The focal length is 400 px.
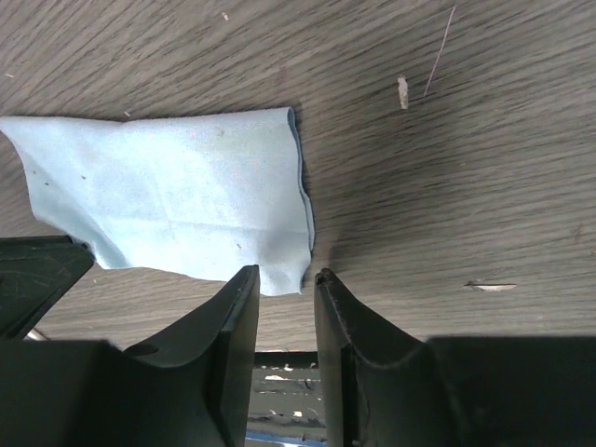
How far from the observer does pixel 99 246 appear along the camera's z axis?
0.187 metres

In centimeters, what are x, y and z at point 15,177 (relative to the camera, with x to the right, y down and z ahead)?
(-14.0, -2.3, 19.6)

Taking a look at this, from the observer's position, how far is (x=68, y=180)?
172mm

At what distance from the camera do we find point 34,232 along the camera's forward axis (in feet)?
0.711

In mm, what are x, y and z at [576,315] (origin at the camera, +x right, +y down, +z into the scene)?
(86, 28, 123)

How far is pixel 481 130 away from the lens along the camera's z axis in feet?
0.343

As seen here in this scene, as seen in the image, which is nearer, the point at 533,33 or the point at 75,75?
the point at 533,33

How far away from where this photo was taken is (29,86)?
0.516ft

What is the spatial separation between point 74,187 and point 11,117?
0.127 feet

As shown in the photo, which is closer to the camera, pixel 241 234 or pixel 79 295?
pixel 241 234

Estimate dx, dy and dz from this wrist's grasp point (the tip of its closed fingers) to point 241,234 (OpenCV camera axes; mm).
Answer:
(-16, -16, 5)

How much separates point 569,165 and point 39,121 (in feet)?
0.610

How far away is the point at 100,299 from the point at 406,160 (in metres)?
0.196

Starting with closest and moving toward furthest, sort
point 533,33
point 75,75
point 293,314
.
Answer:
point 533,33, point 75,75, point 293,314

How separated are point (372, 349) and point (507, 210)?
66 millimetres

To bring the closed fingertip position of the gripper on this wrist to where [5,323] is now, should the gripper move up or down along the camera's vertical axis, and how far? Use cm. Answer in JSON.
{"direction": "down", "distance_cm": 2.1}

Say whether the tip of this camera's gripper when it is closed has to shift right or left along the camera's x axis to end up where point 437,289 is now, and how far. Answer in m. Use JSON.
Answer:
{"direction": "right", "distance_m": 0.053}

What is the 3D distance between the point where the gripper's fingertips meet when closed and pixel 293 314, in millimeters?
31

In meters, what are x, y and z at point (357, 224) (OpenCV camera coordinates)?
(0.020, 0.001, 0.135)

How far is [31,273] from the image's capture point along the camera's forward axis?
0.167m

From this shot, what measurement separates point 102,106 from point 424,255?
0.127 meters

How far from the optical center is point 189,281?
0.188 meters

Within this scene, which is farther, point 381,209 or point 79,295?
point 79,295

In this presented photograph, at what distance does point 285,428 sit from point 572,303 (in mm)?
170

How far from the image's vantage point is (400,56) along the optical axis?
0.335 ft

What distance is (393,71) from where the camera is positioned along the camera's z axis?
0.105 meters

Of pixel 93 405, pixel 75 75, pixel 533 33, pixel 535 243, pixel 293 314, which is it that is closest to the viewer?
pixel 93 405
